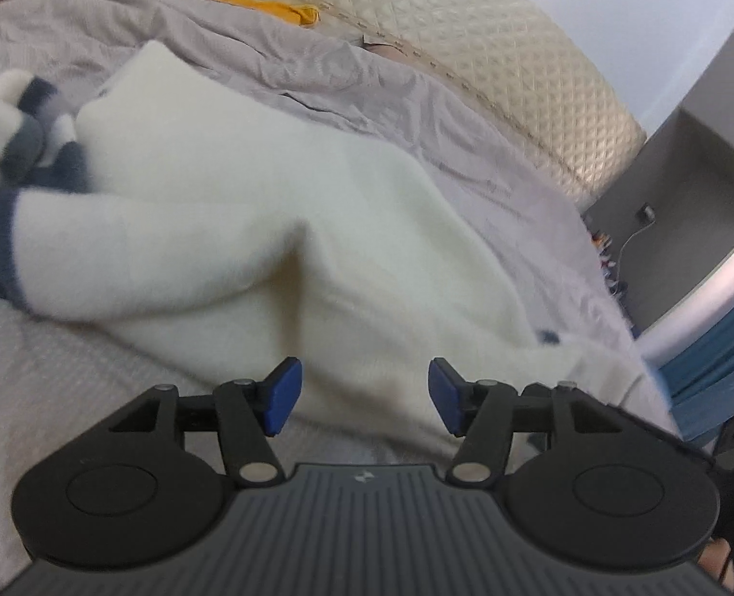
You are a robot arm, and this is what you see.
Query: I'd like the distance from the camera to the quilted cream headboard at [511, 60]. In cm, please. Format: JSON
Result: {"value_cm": 83.2}
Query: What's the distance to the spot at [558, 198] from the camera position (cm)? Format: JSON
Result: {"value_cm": 84.2}
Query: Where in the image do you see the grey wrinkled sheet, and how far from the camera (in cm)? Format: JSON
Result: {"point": [318, 75], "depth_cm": 56.1}
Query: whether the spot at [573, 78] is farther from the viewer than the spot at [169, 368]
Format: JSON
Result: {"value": true}
